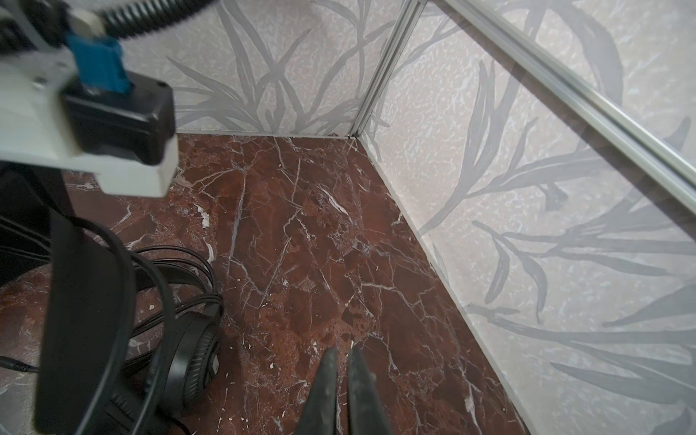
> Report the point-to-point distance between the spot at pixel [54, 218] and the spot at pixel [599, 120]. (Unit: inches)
22.6
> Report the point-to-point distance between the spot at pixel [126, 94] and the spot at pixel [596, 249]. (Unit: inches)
22.9
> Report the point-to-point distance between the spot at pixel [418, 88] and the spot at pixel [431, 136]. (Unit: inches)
4.8
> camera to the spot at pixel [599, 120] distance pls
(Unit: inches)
13.4
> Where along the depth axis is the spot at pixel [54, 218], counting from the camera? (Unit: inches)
5.3
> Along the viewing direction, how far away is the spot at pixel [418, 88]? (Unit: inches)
24.6
